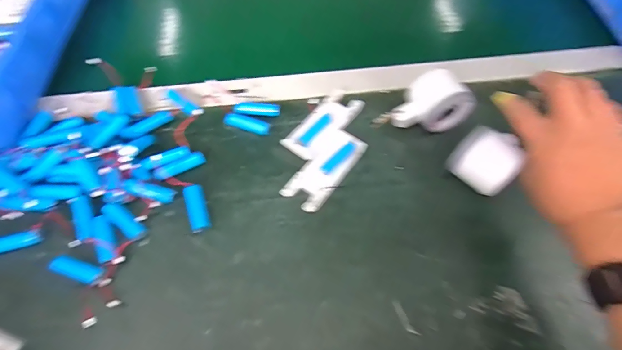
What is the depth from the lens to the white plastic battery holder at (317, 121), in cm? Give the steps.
Edge pixels: (299, 156), (359, 99)
Actual size across the line of sight ≈ 10.1 cm
Size in pixels = √((359 − 299)² + (156 − 99)²) = 83 px
Focal length ≈ 330 px
Distance from the camera = focal length × actual size / size in pixels = 330 × 10.1 / 83 = 40.2 cm
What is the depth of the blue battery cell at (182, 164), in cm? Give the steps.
Edge pixels: (155, 177), (204, 154)
Actual size across the line of sight ≈ 6.0 cm
Size in pixels = √((204 − 155)² + (177 − 154)²) = 54 px
Distance from the camera = focal length × actual size / size in pixels = 330 × 6.0 / 54 = 36.7 cm
